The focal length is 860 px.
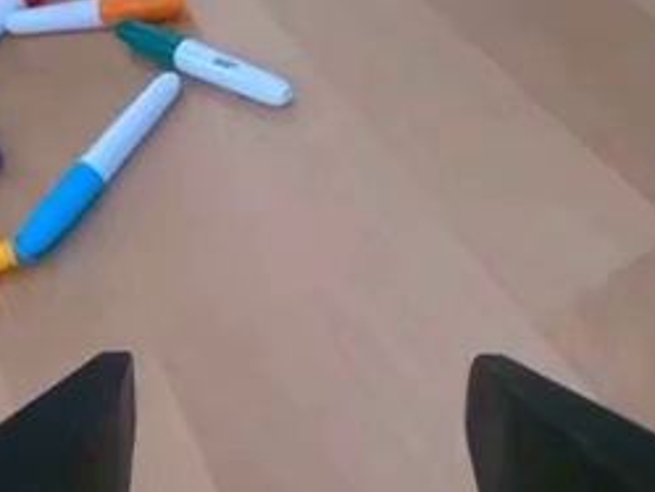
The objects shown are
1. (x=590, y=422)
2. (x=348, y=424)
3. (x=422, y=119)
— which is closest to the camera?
(x=590, y=422)

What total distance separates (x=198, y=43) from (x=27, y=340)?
0.136m

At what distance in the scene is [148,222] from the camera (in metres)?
0.283

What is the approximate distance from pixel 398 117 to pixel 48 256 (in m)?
0.126

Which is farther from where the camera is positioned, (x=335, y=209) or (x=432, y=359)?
(x=335, y=209)

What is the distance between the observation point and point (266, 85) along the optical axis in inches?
11.71

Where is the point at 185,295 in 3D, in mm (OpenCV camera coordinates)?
(-44, 15, 261)

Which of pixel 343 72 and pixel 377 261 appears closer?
pixel 377 261

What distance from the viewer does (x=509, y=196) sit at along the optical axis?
25.8cm

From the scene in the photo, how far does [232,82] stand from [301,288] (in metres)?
0.089

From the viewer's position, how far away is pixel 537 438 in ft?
0.292

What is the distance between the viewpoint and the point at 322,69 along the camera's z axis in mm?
307

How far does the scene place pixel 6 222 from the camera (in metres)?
0.297

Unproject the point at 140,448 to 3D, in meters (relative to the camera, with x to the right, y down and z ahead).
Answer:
(-0.052, 0.056, 0.233)

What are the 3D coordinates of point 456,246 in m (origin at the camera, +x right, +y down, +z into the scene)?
(0.036, 0.000, 0.252)

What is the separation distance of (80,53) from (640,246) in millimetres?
227

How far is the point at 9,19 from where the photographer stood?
36.0 centimetres

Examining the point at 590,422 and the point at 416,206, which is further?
the point at 416,206

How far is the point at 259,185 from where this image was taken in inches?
11.08

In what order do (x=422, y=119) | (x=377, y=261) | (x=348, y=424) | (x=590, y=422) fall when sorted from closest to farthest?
(x=590, y=422) < (x=348, y=424) < (x=377, y=261) < (x=422, y=119)

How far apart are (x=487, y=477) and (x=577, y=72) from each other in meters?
0.204

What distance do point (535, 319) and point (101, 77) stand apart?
7.71 inches

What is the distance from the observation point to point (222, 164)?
0.291 meters
